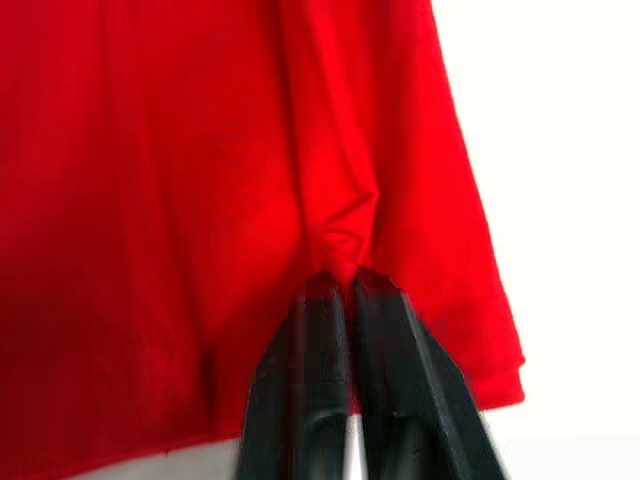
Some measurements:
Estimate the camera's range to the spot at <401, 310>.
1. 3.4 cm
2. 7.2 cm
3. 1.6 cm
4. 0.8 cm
2
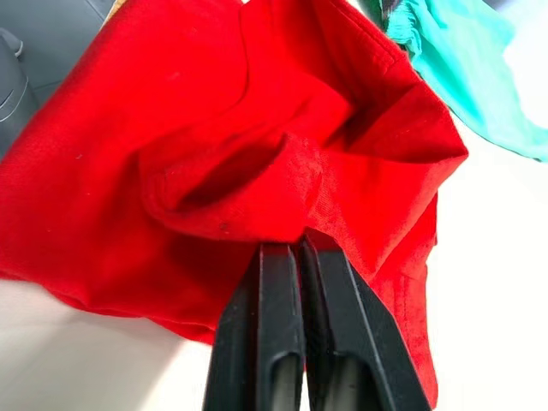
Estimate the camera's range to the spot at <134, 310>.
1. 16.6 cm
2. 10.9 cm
2
